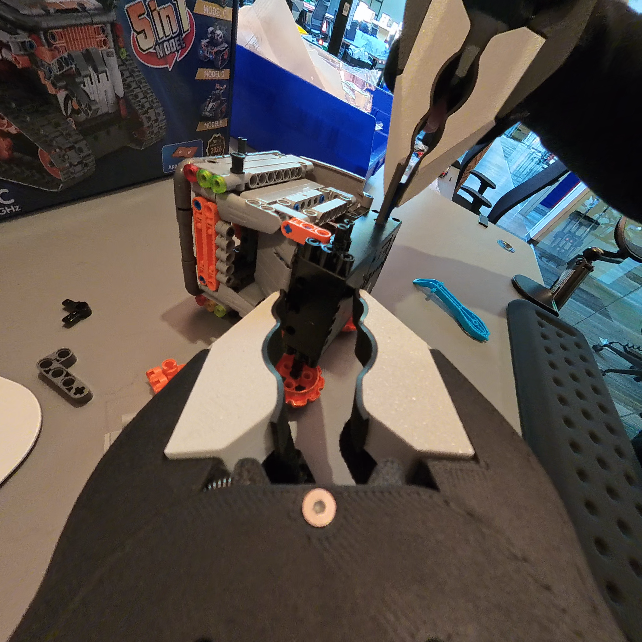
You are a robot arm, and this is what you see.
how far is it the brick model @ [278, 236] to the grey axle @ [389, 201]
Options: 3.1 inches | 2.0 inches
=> 3.1 inches
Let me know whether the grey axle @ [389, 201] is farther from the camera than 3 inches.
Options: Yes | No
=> Yes
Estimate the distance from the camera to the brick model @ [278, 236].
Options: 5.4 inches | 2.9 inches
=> 5.4 inches
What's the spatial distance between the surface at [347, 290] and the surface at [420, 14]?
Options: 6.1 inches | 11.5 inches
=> 6.1 inches
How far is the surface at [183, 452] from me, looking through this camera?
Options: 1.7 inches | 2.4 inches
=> 2.4 inches
